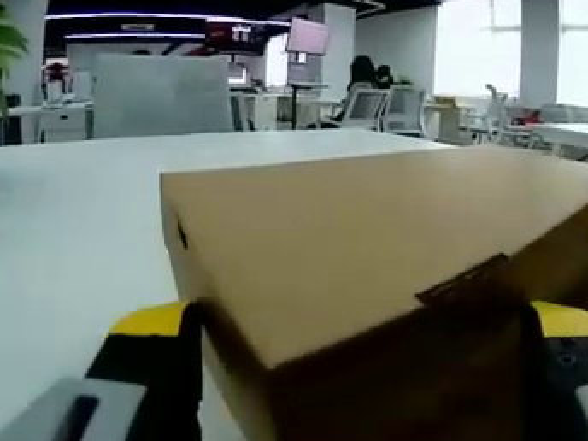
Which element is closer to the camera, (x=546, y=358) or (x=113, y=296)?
(x=546, y=358)

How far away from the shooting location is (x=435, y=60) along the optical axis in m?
5.058

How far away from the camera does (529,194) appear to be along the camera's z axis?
0.151 meters

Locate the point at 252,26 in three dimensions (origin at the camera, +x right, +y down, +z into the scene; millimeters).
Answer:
(-477, -1891, 3198)

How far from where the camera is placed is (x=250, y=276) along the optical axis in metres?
0.099

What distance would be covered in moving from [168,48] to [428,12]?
14.426 feet

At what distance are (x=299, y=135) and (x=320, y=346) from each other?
997 millimetres

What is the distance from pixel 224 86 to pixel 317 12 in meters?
5.223

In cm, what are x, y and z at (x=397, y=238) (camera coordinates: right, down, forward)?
(3.4, 0.7, 11.7)

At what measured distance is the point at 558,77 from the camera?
352.5cm

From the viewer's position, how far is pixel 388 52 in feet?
18.750

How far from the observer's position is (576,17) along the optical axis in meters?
3.038

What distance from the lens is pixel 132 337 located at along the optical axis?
9.7 centimetres

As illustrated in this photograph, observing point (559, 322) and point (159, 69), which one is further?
point (159, 69)

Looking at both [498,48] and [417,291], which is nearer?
[417,291]

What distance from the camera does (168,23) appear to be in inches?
198.91

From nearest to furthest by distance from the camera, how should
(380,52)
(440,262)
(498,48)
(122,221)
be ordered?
(440,262)
(122,221)
(498,48)
(380,52)

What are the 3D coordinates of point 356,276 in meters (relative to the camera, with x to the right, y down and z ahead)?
(0.017, 0.016, 0.099)

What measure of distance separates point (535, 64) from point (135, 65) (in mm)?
4959

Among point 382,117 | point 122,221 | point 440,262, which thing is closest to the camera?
point 440,262

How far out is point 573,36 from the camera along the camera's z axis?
317.5cm

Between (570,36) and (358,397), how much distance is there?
529.1 cm

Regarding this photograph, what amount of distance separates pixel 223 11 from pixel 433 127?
3914 millimetres
